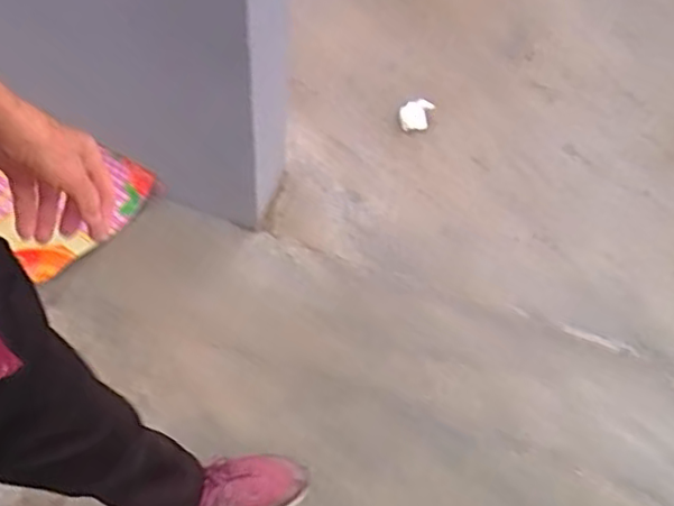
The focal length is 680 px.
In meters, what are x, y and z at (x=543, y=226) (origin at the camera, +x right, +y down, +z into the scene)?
(0.417, -0.054, 1.373)

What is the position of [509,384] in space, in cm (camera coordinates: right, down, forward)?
(30.4, 23.0, 119.5)

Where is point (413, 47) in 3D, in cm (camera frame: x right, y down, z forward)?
(17.9, -47.8, 159.2)

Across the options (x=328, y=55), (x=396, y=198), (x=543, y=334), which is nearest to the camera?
(x=543, y=334)

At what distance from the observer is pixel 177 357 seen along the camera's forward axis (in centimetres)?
120.0

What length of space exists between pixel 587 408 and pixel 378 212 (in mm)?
533

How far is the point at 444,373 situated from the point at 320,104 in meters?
0.65

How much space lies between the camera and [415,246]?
4.415 ft

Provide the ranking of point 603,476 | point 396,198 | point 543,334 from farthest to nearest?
point 396,198 → point 543,334 → point 603,476

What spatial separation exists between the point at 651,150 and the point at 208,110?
0.99 meters

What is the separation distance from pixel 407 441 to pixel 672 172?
832mm

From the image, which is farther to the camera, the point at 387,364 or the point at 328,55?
the point at 328,55

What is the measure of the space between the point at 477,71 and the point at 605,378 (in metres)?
0.77

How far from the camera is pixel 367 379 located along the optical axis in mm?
1200

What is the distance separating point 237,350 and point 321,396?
0.557 feet

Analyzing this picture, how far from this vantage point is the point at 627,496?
1114mm

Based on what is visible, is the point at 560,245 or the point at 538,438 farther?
the point at 560,245

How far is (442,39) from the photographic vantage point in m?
1.67

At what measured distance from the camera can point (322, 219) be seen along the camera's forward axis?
1356mm

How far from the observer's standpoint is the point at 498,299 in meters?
1.29

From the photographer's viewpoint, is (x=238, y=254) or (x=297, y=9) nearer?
(x=238, y=254)

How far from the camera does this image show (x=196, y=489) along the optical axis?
0.92 m

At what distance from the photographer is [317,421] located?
1156 millimetres
